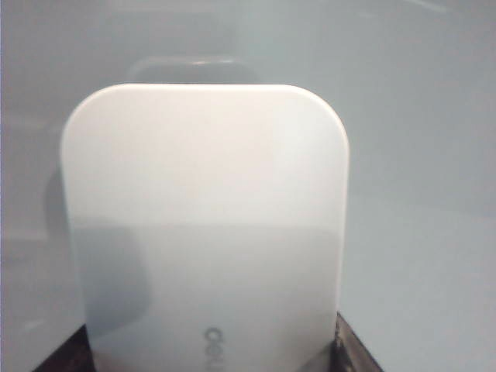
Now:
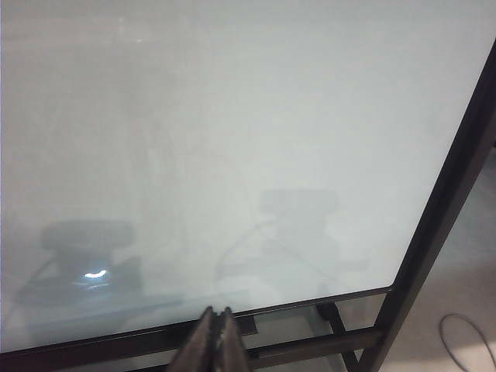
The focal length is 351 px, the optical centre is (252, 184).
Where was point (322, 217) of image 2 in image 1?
out of view
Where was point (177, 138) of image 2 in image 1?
out of view
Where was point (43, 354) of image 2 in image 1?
out of view
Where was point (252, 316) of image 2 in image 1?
out of view
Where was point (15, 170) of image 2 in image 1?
out of view
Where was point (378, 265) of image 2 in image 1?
out of view
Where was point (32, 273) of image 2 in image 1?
out of view
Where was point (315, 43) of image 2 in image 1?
out of view
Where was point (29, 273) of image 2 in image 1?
out of view
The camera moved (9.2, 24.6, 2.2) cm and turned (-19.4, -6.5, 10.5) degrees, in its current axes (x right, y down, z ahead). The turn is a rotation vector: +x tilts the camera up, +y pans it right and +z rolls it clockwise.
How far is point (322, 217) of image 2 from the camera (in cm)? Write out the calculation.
Match in image 1: out of view, so can't triangulate
Estimated depth ≈ 42.2 cm
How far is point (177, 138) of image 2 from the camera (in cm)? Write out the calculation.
Match in image 1: out of view, so can't triangulate
Estimated depth ≈ 31.2 cm
